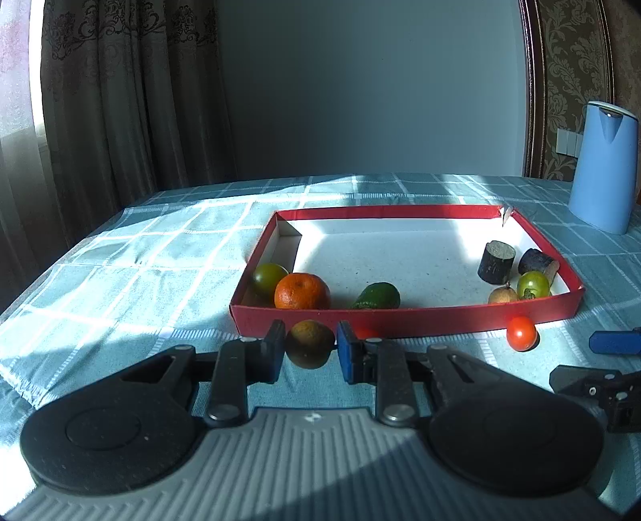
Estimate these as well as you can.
<question>From the camera's point of view, which is nearer: the green tomato located at (269, 277) or the small brown round fruit located at (311, 348)?</question>
<answer>small brown round fruit</answer>
<question>From the camera's point of view, which is nearer: the green avocado-like fruit located at (376, 296) or the checked teal tablecloth located at (140, 281)?</question>
<answer>green avocado-like fruit</answer>
<question>From the camera's point of view, which is nearer: the spot at (182, 87) or the spot at (105, 231)?</question>
<answer>spot at (105, 231)</answer>
<question>From the camera's point of view, which is nearer: the small tan fruit located at (503, 295) or the red tomato located at (521, 334)?</question>
<answer>red tomato</answer>
<question>From the camera's point of view, which is nearer: the spot at (359, 400) or the spot at (482, 134)?</question>
<answer>spot at (359, 400)</answer>
<question>From the camera's point of view, which is nearer: the spot at (284, 291) or the spot at (261, 50)?</question>
<answer>spot at (284, 291)</answer>
<question>The small brown round fruit located at (311, 348) from the green tomato located at (269, 277), distance, in cm? Leave out the unit.</question>
<answer>13.5</answer>
<question>What depth would a depth sensor at the camera report for the spot at (217, 55), in cm? Leave out the unit.</question>
<answer>106.4</answer>
